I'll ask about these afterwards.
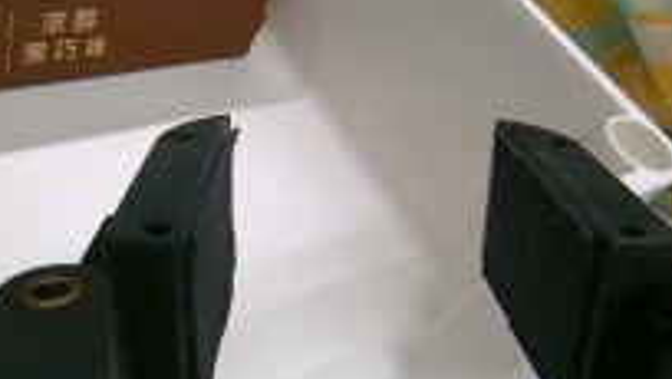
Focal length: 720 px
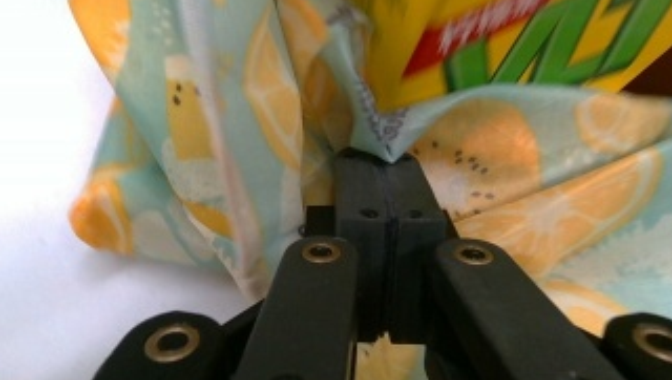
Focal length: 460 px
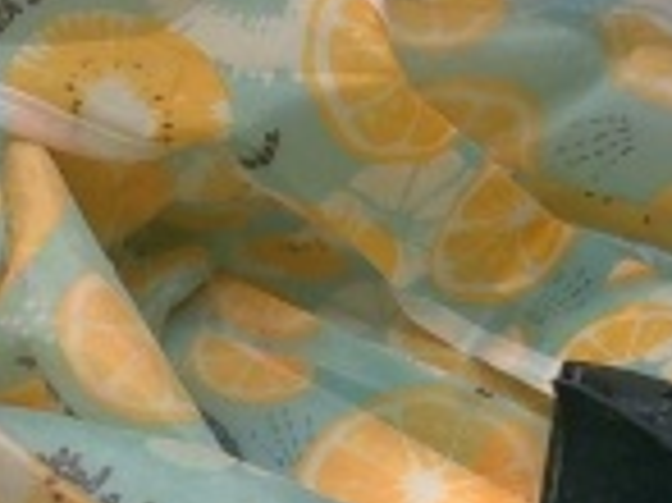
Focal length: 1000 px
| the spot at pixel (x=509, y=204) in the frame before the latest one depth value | 11.6 cm |
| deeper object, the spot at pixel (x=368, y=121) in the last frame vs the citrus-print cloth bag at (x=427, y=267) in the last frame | the citrus-print cloth bag at (x=427, y=267) in the last frame |
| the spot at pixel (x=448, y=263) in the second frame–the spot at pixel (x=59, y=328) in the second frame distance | 9.0 cm |
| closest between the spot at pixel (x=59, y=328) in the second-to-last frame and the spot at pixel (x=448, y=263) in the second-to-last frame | the spot at pixel (x=448, y=263) in the second-to-last frame |
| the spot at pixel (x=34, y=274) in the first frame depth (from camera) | 7.3 cm |
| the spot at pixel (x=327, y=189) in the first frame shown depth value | 22.9 cm |
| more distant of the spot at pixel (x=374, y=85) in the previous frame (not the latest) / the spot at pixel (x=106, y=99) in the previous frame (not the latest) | the spot at pixel (x=106, y=99) in the previous frame (not the latest) |
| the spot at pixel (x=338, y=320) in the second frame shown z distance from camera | 6.0 cm |
